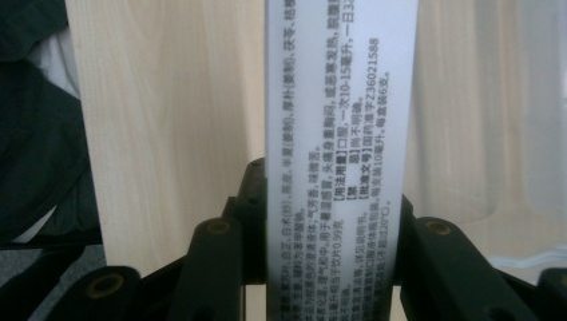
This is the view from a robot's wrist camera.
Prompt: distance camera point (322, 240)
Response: 7 cm

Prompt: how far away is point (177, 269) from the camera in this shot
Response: 7 cm

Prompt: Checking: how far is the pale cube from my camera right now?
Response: not visible

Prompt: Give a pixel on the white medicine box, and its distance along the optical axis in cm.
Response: (337, 134), 6 cm

